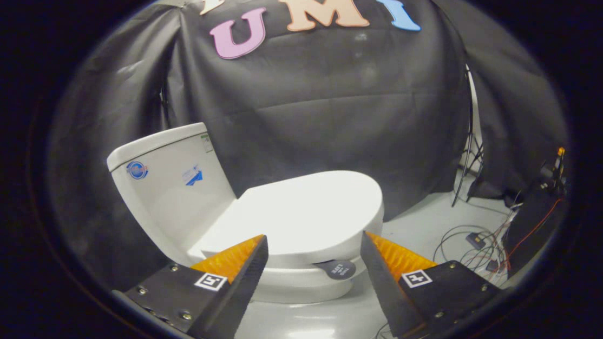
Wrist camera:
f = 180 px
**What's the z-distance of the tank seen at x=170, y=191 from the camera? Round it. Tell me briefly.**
Approximately 34 centimeters.

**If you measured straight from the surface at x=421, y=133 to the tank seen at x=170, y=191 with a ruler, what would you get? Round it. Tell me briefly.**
Approximately 91 centimeters.

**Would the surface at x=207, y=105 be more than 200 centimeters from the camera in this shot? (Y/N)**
N

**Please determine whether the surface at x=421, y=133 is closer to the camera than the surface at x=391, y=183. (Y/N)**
Y

